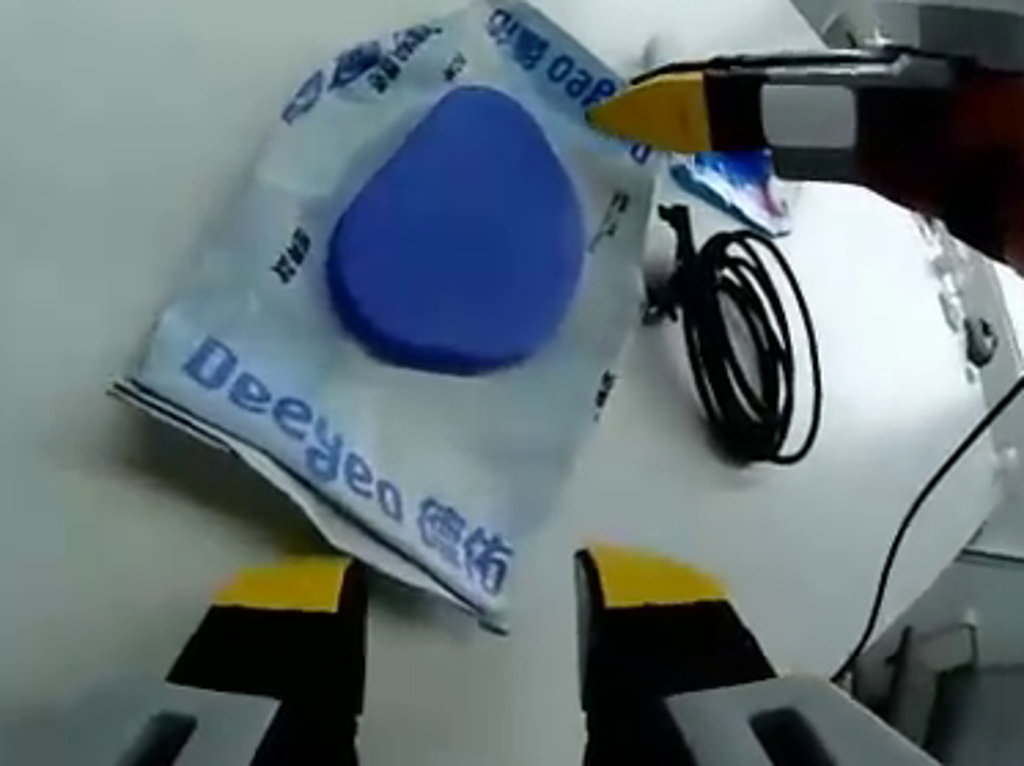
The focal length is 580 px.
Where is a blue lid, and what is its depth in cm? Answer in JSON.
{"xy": [459, 242], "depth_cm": 16.1}
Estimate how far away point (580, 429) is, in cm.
16.7
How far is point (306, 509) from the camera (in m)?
0.099
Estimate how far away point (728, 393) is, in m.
0.213
